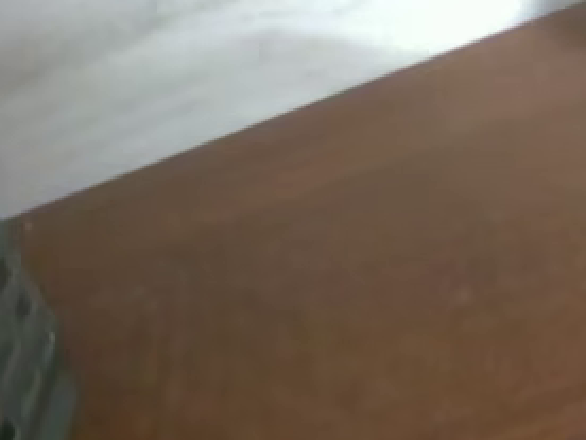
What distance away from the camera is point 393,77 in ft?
2.021

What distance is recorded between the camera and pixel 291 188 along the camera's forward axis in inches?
20.73

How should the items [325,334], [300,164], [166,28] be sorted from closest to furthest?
1. [325,334]
2. [300,164]
3. [166,28]

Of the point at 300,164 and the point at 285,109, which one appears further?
the point at 285,109

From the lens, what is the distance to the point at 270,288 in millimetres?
436

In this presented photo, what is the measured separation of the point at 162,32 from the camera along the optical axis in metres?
0.612

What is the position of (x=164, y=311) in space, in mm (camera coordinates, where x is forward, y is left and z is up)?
(461, 85, -60)

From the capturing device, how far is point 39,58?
626 mm

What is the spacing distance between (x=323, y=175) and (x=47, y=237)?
275 mm

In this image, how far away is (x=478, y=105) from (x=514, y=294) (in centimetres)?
21.0

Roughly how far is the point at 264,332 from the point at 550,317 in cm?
15.9

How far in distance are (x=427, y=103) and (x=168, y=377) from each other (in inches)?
11.72

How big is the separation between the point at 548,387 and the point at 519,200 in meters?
0.139

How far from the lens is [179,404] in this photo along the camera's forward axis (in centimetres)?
38.2

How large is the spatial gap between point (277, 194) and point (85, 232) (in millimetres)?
191

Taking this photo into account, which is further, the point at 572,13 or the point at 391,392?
the point at 572,13

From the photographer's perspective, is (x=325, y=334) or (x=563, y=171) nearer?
(x=325, y=334)

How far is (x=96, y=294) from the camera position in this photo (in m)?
0.514

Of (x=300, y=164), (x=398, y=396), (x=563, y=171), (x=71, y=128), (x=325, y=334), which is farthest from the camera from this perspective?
(x=71, y=128)

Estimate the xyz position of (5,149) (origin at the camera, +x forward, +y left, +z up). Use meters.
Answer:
(0.679, 0.285, 0.070)

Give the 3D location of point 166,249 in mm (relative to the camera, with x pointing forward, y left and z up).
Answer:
(527, 96, -22)

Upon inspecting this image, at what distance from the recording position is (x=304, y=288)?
0.422 meters

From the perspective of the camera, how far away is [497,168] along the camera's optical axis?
0.441m
